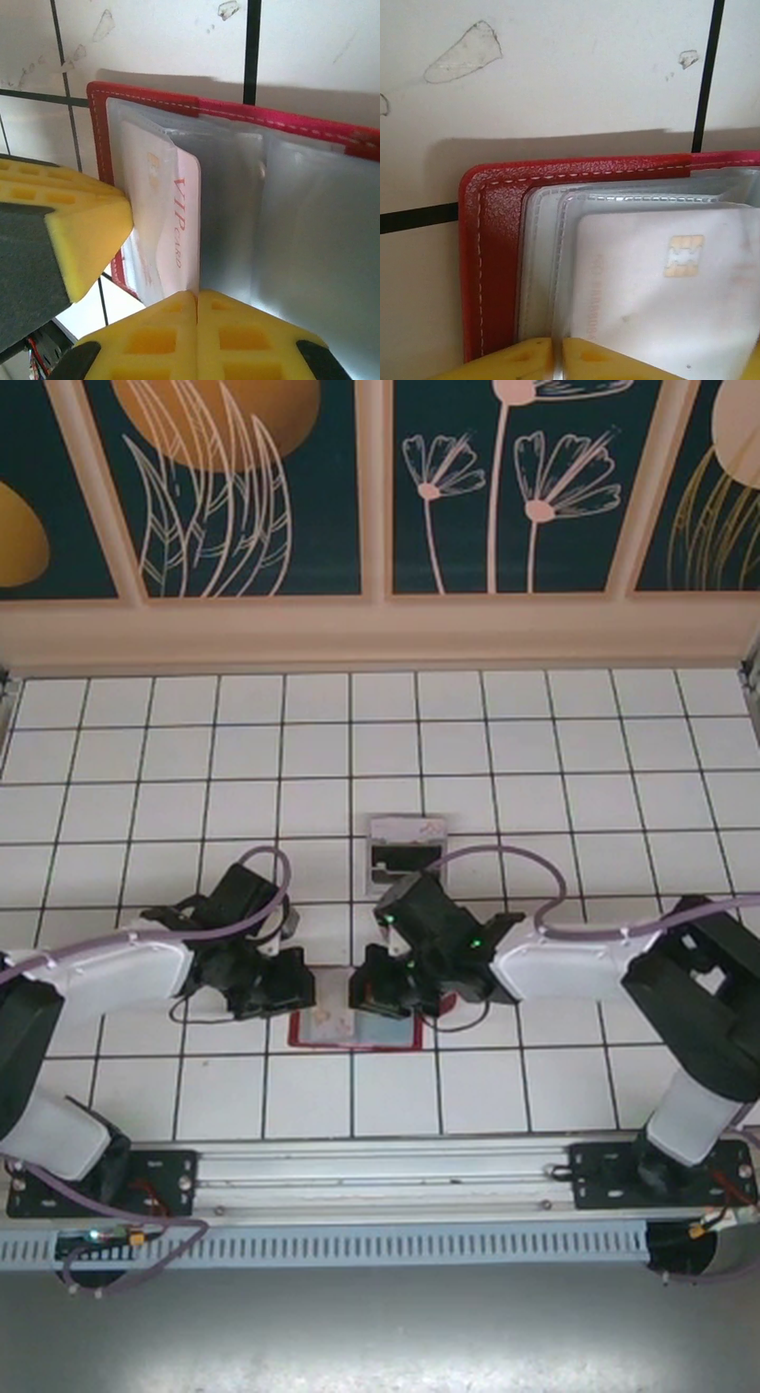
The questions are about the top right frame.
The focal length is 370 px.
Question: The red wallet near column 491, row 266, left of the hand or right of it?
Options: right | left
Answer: left

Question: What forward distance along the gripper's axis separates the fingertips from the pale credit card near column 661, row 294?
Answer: 0.6 centimetres.

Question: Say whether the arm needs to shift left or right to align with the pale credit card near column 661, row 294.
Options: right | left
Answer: right

